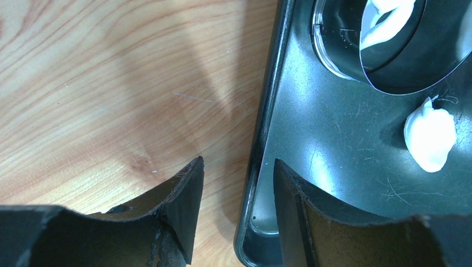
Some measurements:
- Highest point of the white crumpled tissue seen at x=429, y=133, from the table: 0.018 m
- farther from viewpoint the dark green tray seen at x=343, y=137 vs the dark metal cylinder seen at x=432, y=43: the dark green tray
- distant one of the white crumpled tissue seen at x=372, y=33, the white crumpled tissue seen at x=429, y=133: the white crumpled tissue seen at x=429, y=133
